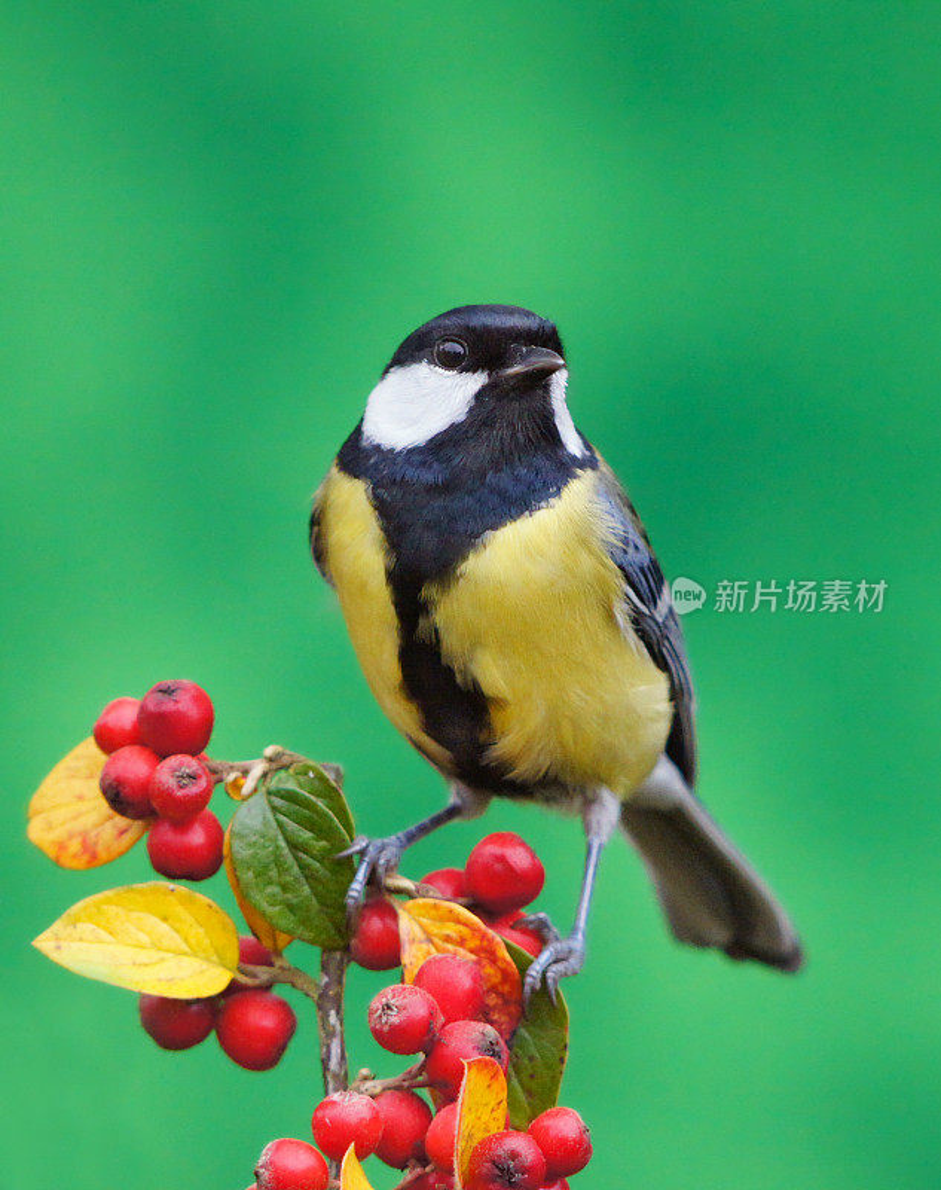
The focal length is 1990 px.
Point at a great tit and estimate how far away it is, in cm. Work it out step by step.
Pixel: (525, 626)
Edges: (400, 347), (691, 942)
Apparent span = sqrt((691 - 400)^2 + (942 - 347)^2) = 662 px
Real span: about 10.6 cm
Depth = focal length * real span / apparent span = 1990 * 10.6 / 662 = 31.9 cm
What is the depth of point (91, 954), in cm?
24.5
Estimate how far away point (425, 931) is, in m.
0.257
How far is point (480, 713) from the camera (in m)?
0.319
